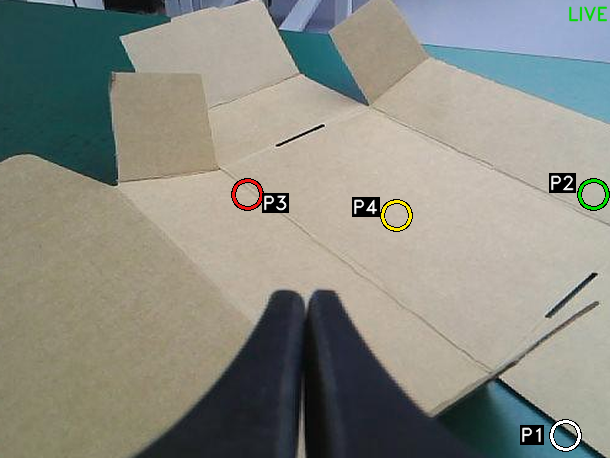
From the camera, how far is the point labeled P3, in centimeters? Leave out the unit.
49.7
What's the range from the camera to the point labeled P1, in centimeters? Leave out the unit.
33.5
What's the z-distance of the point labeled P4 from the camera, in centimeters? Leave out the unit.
47.8
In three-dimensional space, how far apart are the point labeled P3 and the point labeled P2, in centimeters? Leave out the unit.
28.2
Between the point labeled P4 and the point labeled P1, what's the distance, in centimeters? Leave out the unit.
19.7
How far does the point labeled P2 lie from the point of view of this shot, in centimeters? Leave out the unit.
50.1
